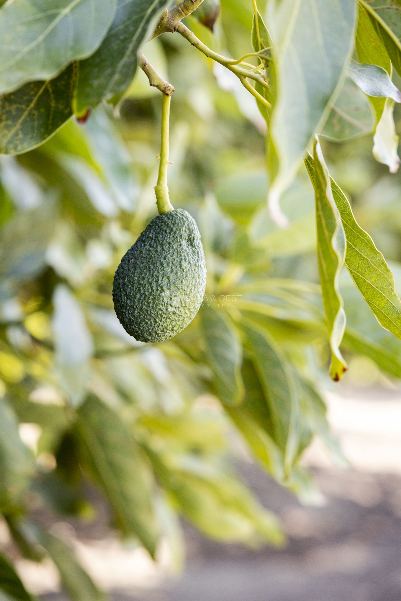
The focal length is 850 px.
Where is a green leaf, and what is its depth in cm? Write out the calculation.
Pixel: (330, 259)
Edges: (316, 136), (338, 380)
Apparent size = √((338 − 316)² + (380 − 136)²) = 245 px
Physical size ≈ 15.5 cm
Distance from the camera = focal length × physical size / apparent size = 850 × 15.5 / 245 = 53.8 cm
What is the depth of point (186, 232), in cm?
62.4
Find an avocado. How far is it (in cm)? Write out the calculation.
Pixel: (161, 278)
Edges: (142, 339), (181, 210)
Apparent size = √((181 − 142)² + (339 − 210)²) = 135 px
Physical size ≈ 9.7 cm
Distance from the camera = focal length × physical size / apparent size = 850 × 9.7 / 135 = 61.1 cm
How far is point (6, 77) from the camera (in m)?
0.537
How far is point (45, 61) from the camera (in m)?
0.543
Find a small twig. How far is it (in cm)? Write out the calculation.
Pixel: (219, 57)
Edges: (176, 29), (267, 89)
Apparent size = √((267 − 176)² + (89 − 29)²) = 109 px
Physical size ≈ 7.1 cm
Distance from the camera = focal length × physical size / apparent size = 850 × 7.1 / 109 = 55.4 cm
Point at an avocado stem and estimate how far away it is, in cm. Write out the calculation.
Pixel: (164, 161)
Edges: (161, 214), (165, 94)
Apparent size = √((165 − 161)² + (214 − 94)²) = 120 px
Physical size ≈ 8.6 cm
Distance from the camera = focal length × physical size / apparent size = 850 × 8.6 / 120 = 60.9 cm
